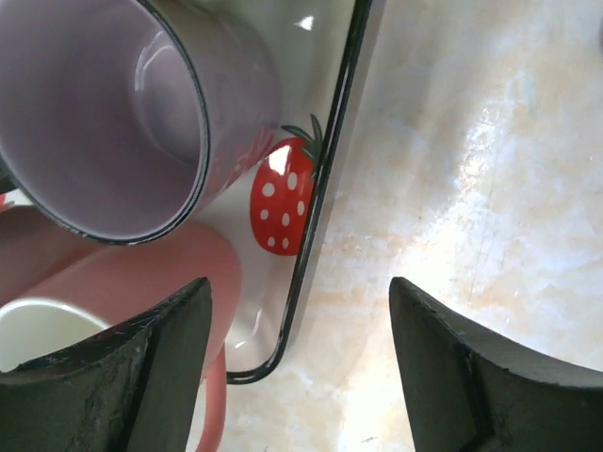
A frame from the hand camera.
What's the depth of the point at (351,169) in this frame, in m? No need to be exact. 0.21 metres.
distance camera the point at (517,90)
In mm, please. 176 millimetres.
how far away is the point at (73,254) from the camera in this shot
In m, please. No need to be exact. 0.23 metres.
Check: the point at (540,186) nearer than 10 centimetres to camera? No.
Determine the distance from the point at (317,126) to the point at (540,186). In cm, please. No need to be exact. 11 centimetres.
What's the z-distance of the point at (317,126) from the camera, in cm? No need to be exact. 20 centimetres.
